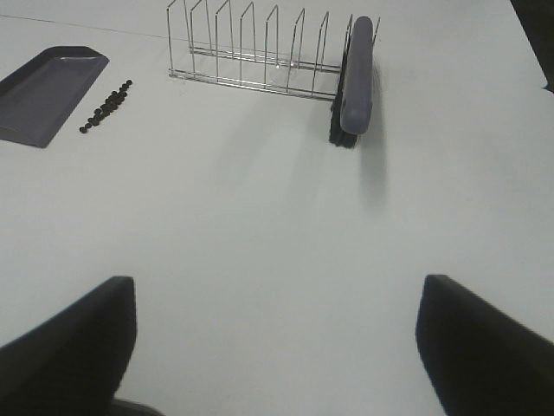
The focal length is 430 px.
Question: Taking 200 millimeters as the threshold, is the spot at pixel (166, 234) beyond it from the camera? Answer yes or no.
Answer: yes

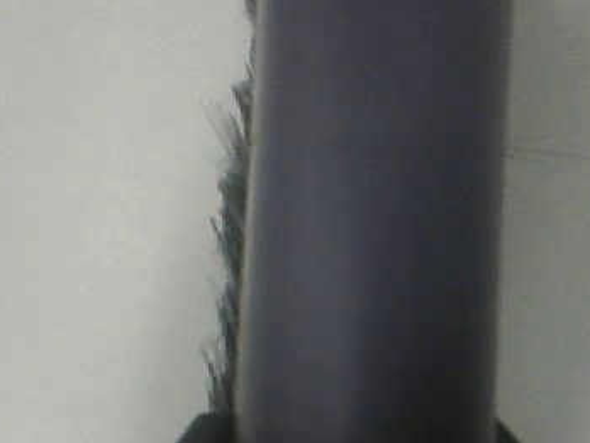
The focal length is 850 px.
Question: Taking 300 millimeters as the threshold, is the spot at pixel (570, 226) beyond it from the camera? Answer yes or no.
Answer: no

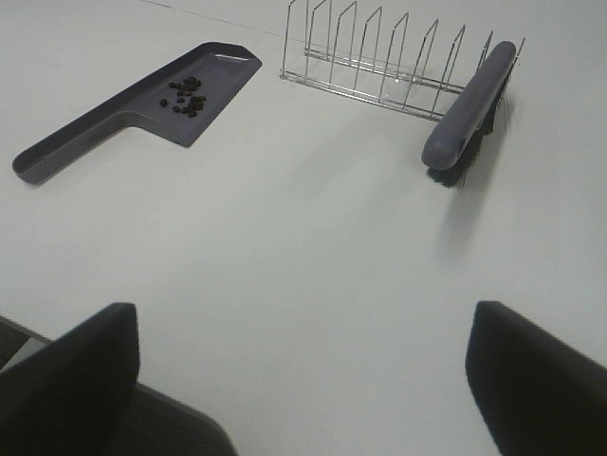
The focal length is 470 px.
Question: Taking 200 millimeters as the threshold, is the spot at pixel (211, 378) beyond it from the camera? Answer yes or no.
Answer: yes

